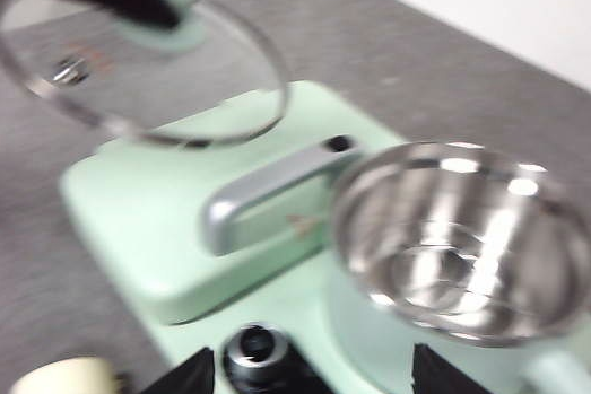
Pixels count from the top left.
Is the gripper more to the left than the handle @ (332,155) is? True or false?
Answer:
True
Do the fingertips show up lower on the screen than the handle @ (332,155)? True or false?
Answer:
True
